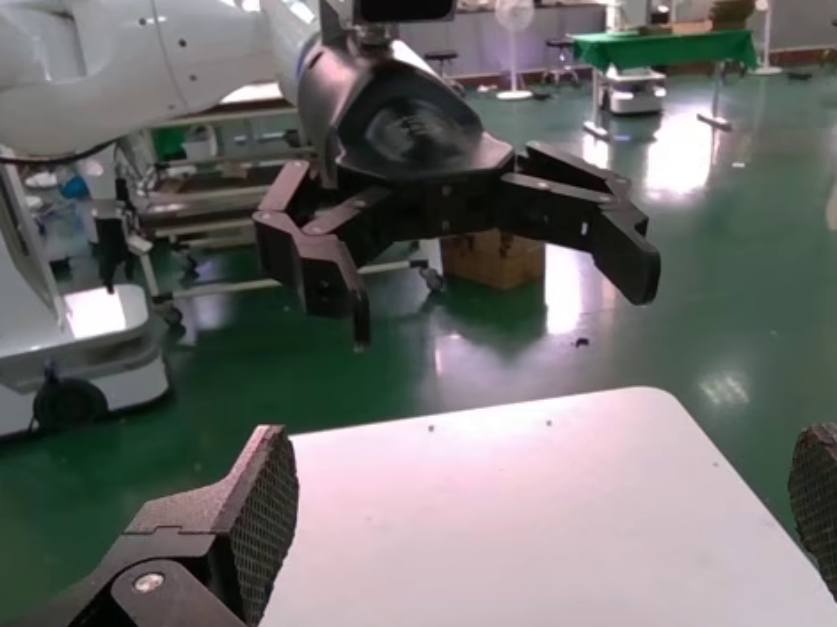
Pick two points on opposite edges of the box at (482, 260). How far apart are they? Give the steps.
Actual size ≈ 40.8 cm
Endpoints: (443, 260), (544, 260)
Apparent size = 544 − 443 = 101 px
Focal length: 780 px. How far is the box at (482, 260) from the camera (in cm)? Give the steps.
Depth = focal length × actual size ÷ apparent size = 780 × 40.8 ÷ 101 = 315.1 cm
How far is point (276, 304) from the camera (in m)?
2.92
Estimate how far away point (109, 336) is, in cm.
216.9
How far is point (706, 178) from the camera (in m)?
4.06
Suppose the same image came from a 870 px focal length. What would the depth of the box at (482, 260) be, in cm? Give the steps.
Depth = focal length × actual size ÷ apparent size = 870 × 40.8 ÷ 101 = 351.4 cm
